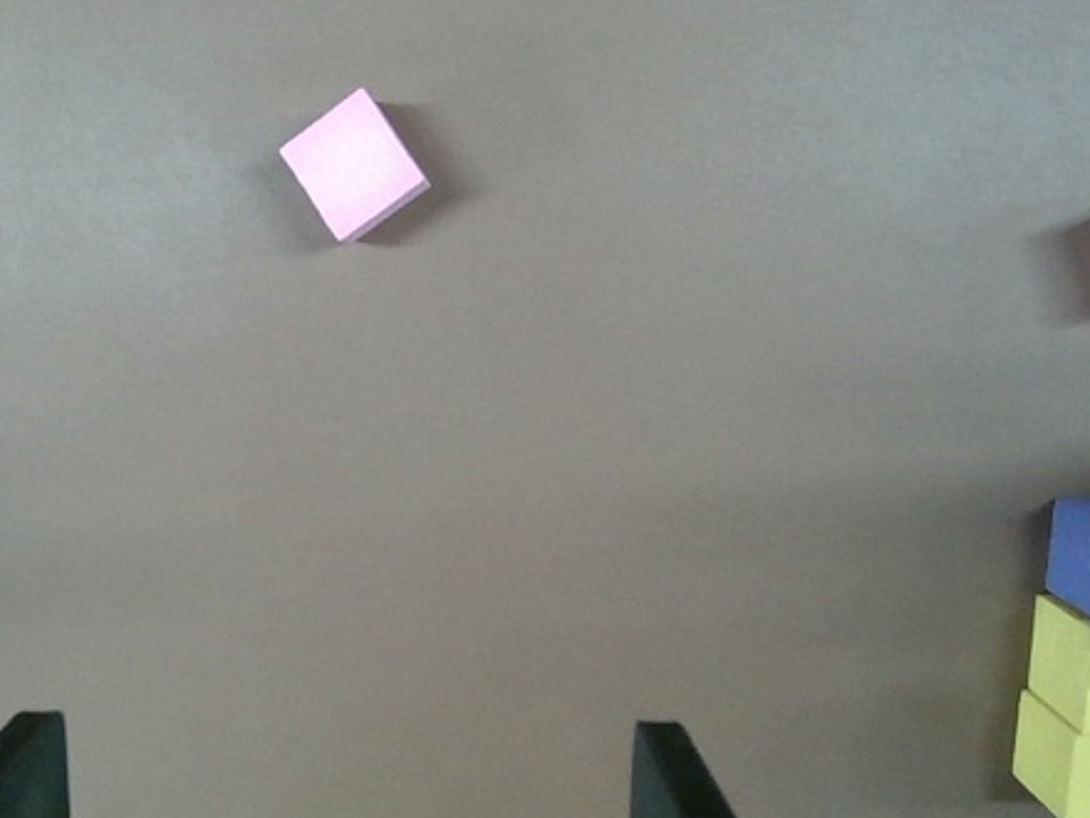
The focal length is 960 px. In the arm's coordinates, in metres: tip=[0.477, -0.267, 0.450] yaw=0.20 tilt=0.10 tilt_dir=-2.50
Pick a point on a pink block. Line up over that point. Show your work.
Pink block: at (350, 162)
Spot straight below the gripper: (462, 410)
Offset right in the picture ≈ -0.058 m
Offset up in the picture ≈ 0.150 m
Picture right, in the arm's axes = (cos(yaw), sin(yaw)) = (cos(0.20), sin(0.20)) = (0.980, 0.199)
Picture up, in the arm's axes = (-sin(yaw), cos(yaw)) = (-0.199, 0.980)
Move = offset right × picture right + offset up × picture up = -0.058 × (0.980, 0.199) + 0.150 × (-0.199, 0.980) = (-0.087, 0.135) m
New position = tip + move = (0.477, -0.267) + (-0.087, 0.135) = (0.390, -0.132) m
Length of the move = √((-0.087)² + 0.135²) = 0.161 m
Lined up to begin with (within 0.02 m)? 0.161 ≥ 0.02, so no
